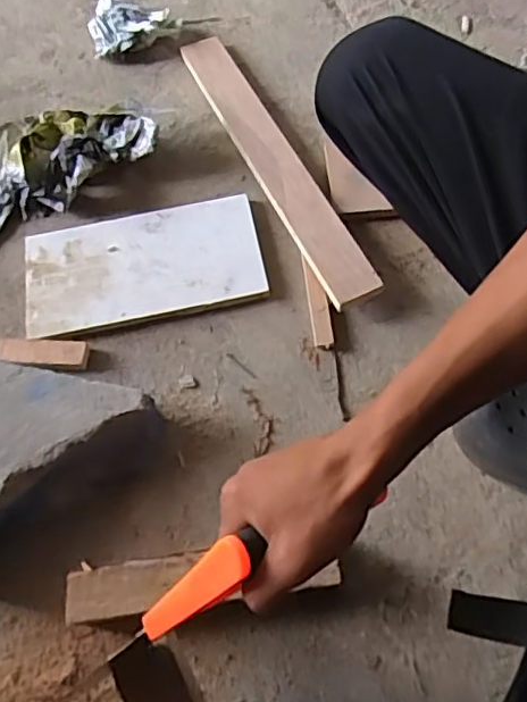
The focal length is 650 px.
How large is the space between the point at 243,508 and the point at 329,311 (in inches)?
14.43

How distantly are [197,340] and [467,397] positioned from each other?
0.41 m

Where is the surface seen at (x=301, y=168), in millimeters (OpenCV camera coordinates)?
(48, -230, 790)

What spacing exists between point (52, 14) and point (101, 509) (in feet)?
2.37

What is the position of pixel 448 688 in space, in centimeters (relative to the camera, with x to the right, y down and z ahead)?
(16.0, 28.7, 60.5)

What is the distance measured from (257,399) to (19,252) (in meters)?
0.34

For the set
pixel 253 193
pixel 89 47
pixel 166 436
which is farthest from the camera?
pixel 89 47

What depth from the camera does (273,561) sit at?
0.36 meters

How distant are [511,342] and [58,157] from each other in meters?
0.61

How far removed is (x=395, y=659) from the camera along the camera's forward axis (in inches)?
24.25

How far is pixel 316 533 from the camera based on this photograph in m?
0.36

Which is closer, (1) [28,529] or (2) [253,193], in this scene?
(1) [28,529]

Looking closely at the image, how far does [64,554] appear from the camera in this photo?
26.06 inches

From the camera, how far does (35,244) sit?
768mm

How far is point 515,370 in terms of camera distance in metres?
0.36

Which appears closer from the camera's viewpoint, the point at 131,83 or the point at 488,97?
the point at 488,97

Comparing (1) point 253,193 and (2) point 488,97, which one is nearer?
(2) point 488,97

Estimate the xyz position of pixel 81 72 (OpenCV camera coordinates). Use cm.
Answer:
(-25.9, -39.6, 88.1)

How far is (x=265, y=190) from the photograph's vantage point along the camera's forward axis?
785 mm

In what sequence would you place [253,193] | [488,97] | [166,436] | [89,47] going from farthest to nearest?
1. [89,47]
2. [253,193]
3. [166,436]
4. [488,97]

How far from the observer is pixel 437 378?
14.20 inches

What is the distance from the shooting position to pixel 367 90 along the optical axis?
47.4 centimetres

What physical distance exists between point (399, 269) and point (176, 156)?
12.92 inches
